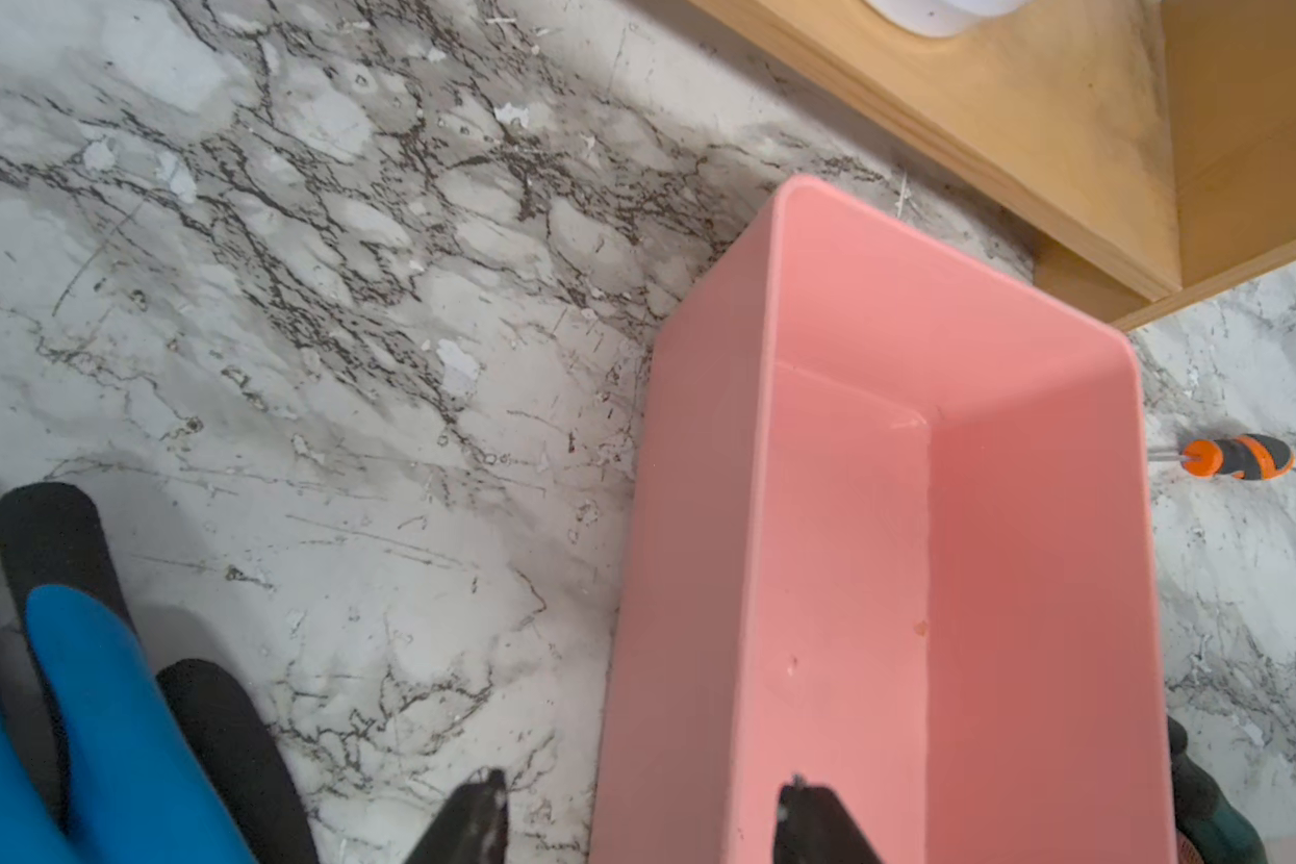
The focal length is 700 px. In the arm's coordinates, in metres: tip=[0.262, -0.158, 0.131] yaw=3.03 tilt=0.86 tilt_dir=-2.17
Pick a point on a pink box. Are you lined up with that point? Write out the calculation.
Pink box: at (891, 613)
Spot straight below the gripper: (431, 714)
Offset right in the image ≈ 0.164 m
Offset up in the image ≈ 0.026 m
Image right, in the arm's axes = (cos(yaw), sin(yaw)) = (cos(3.03), sin(3.03)) = (-0.994, 0.111)
Image up, in the arm's axes = (-sin(yaw), cos(yaw)) = (-0.111, -0.994)
Move = offset right × image right + offset up × image up = 0.164 × (-0.994, 0.111) + 0.026 × (-0.111, -0.994) = (-0.166, -0.008) m
Goal = tip + move = (0.262, -0.158) + (-0.166, -0.008) = (0.096, -0.166) m
Length of the move = √((-0.166)² + (-0.008)²) = 0.166 m
Lined up (within 0.02 m)? 0.166 ≥ 0.02, so no
